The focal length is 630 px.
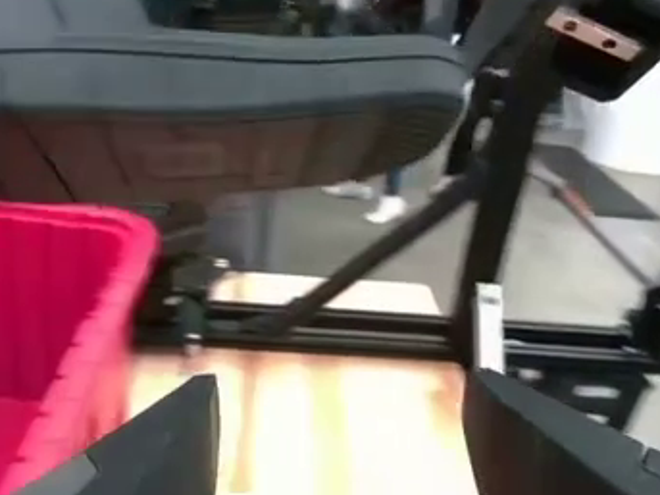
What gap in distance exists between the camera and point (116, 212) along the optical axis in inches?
20.76

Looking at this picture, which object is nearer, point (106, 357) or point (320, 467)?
point (106, 357)

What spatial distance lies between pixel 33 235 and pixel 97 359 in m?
0.21

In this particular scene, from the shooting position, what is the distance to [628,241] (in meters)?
3.55

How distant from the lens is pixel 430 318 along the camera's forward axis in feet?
2.61

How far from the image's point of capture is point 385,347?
74.3cm

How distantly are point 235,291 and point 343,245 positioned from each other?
218.5 cm

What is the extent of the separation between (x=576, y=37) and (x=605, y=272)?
311.0cm

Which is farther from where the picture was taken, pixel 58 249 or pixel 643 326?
pixel 643 326

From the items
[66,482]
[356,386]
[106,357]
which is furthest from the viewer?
[356,386]

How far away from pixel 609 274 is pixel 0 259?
3095 mm

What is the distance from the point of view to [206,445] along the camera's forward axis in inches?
3.56

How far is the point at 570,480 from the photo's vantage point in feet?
0.24

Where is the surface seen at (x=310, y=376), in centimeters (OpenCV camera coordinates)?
(-2.2, 14.5, 69.2)

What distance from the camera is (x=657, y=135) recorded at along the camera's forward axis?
15.760 feet

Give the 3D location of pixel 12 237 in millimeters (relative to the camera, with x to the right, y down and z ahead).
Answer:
(-270, -8, 513)

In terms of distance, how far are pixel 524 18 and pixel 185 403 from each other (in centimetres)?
25.1

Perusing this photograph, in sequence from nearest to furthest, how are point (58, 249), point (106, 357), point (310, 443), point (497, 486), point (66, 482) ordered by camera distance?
point (66, 482)
point (497, 486)
point (106, 357)
point (58, 249)
point (310, 443)

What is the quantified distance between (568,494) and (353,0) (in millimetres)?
279

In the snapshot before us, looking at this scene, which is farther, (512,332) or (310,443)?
(512,332)

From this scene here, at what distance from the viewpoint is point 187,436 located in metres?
0.08

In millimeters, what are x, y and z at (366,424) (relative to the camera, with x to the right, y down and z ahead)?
(37, 181, 630)

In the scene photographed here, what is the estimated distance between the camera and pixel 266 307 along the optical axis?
30.24 inches
